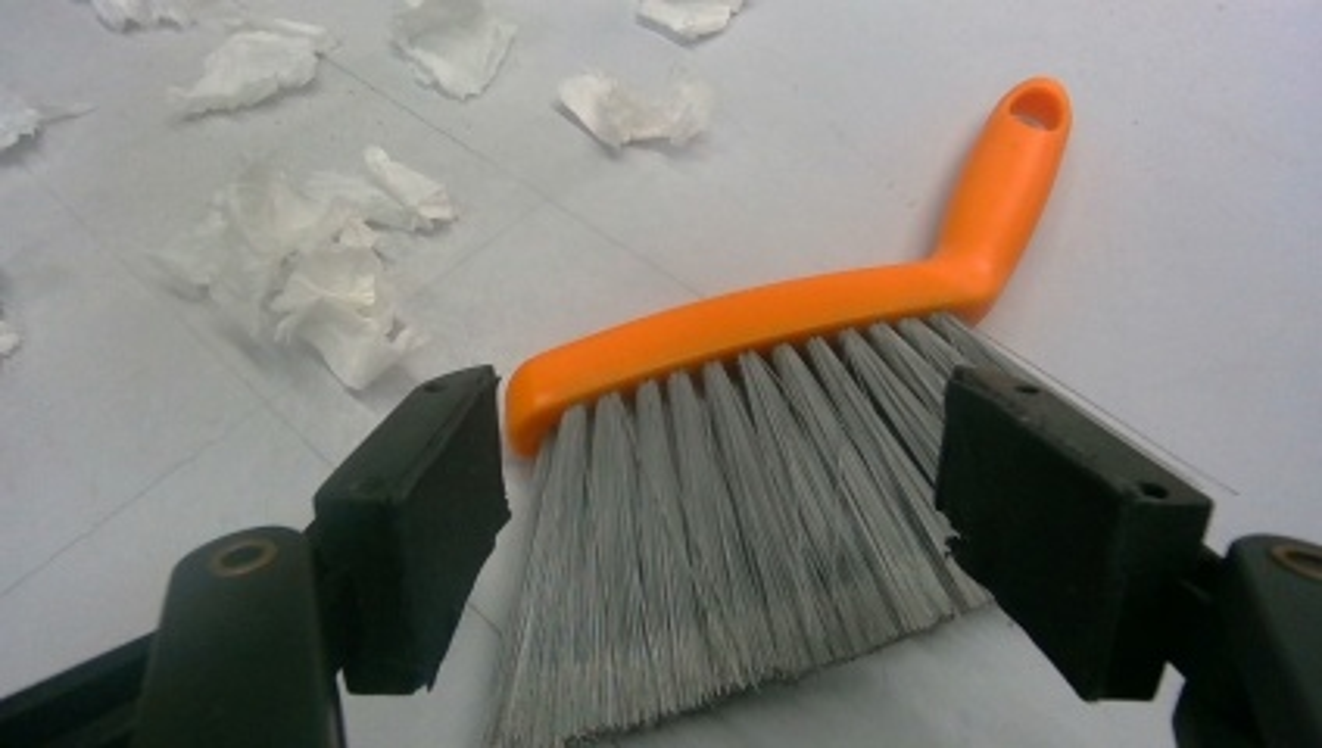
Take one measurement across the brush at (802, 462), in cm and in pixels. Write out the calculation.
Physical size ≈ 7.7 cm
Opposite edges: (712, 300), (901, 637)
Size in pixels = √((901 − 712)² + (637 − 300)²) = 386 px
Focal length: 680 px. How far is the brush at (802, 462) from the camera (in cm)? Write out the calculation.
Depth = focal length × physical size / size in pixels = 680 × 7.7 / 386 = 13.6 cm
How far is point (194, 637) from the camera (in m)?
0.055
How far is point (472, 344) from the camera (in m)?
0.166
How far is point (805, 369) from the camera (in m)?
0.148
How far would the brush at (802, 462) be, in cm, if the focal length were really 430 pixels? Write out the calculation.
Depth = focal length × physical size / size in pixels = 430 × 7.7 / 386 = 8.6 cm
